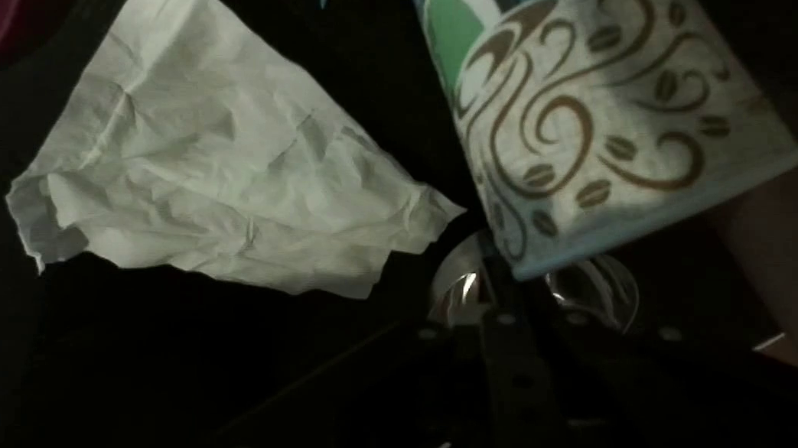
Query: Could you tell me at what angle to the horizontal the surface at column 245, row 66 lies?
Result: 27°
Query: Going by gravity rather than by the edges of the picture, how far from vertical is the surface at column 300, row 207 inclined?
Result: 82°
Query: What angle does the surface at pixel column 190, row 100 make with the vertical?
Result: 70°
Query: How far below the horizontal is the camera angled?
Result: 49°
